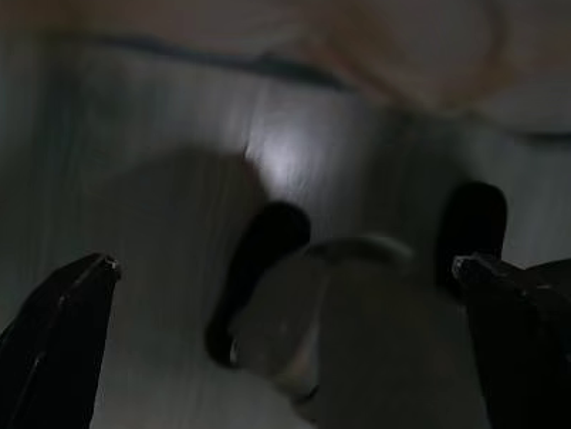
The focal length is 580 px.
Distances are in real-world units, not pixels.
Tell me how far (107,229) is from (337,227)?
248 millimetres

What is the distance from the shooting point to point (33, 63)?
22.38 inches

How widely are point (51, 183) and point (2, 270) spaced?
110 mm

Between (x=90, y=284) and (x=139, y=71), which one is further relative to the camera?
(x=139, y=71)

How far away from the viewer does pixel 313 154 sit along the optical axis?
0.617 meters

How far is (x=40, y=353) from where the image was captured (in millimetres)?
74

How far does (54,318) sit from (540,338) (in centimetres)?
6.9

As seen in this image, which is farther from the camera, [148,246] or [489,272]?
[148,246]

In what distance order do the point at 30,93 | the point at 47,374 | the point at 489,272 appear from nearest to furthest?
the point at 47,374 < the point at 489,272 < the point at 30,93

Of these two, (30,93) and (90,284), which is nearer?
(90,284)

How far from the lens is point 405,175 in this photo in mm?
635

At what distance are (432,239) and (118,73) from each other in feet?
1.248

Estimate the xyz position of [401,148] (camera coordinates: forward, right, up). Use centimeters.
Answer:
(62.9, 12.3, 7.1)

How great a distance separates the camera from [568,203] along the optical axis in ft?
2.138

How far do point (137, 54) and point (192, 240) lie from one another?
0.202 meters

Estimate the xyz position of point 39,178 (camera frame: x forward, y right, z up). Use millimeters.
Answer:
(591, -259, 38)

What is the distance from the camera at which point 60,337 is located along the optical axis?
3.12 inches

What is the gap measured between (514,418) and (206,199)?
0.539 m

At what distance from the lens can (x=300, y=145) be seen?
2.022 feet

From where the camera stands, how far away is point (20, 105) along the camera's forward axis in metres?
0.575

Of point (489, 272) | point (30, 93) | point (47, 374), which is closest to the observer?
point (47, 374)

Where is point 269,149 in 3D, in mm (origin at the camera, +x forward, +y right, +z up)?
(614, -18, 68)

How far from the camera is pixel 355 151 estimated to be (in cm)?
62.2
